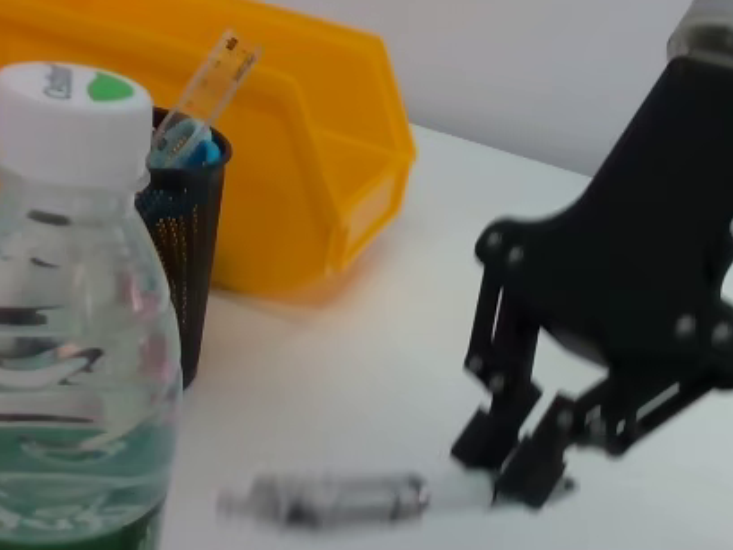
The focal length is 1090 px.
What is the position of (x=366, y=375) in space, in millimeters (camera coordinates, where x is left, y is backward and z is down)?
(0, -516, 48)

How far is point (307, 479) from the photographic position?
0.431m

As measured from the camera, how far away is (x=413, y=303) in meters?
0.599

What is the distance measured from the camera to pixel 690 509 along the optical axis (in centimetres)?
46.4

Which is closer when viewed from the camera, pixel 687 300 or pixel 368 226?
pixel 687 300

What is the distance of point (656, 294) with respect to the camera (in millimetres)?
292

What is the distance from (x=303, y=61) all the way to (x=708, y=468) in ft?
1.051

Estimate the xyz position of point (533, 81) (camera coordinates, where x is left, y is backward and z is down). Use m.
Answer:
(-0.139, -0.912, -0.161)

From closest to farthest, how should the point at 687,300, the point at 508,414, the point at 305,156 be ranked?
the point at 687,300 < the point at 508,414 < the point at 305,156

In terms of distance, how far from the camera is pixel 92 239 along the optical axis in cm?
23.6

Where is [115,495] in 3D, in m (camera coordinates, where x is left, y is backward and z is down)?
(0.057, -0.252, 0.051)

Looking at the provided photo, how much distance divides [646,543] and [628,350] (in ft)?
0.574

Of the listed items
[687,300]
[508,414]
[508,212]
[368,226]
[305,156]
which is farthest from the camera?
[508,212]

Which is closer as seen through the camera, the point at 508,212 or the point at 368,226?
the point at 368,226

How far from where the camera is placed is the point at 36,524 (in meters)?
0.246

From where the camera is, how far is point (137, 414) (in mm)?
250

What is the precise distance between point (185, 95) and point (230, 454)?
0.150 m

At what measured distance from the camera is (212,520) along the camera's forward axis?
39.8 centimetres

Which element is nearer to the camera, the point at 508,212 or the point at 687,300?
the point at 687,300

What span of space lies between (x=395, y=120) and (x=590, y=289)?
0.353 m

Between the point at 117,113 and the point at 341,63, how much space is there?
0.417 metres

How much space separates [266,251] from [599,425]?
276mm

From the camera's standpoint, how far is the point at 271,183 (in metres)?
0.528
